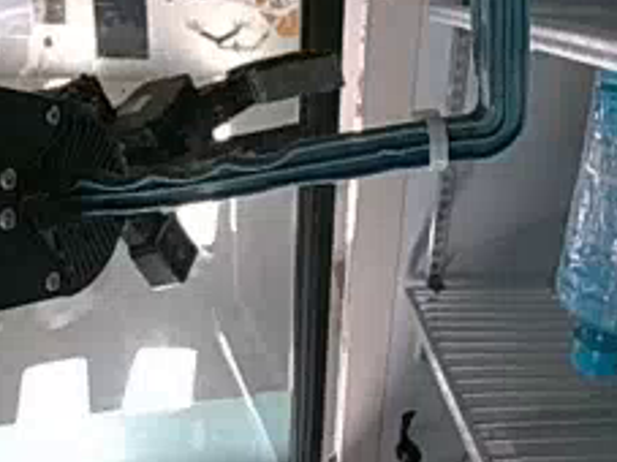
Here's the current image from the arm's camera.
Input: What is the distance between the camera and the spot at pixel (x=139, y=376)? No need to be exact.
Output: 679 mm
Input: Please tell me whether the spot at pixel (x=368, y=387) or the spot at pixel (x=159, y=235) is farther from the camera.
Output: the spot at pixel (x=368, y=387)
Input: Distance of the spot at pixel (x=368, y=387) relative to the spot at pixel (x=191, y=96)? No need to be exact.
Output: 420 mm
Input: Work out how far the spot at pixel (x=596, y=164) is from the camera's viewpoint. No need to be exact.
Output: 332 mm
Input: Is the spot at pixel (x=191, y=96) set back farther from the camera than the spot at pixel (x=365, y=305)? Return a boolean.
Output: false
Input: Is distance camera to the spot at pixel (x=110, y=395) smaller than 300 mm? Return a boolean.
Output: false
